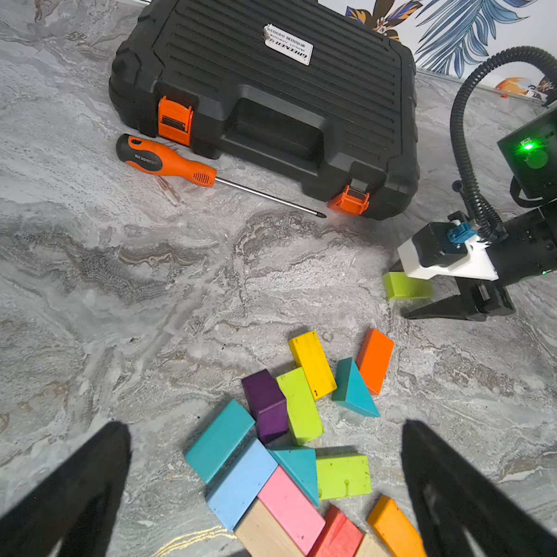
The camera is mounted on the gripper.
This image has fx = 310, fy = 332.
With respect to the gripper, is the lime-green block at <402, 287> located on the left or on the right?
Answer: right
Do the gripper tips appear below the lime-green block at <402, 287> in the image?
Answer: yes
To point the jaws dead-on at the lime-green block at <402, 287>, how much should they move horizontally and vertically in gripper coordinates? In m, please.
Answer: right by 0.168m and down by 0.111m
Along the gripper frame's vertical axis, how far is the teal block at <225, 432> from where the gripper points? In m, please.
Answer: down by 0.163m
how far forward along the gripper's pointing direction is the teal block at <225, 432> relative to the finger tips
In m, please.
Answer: 0.122m
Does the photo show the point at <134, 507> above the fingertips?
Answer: no
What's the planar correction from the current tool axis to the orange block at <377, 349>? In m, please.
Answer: right by 0.123m and down by 0.149m
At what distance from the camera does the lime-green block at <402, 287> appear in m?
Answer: 0.387m
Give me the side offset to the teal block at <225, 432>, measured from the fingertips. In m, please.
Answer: left by 0.037m
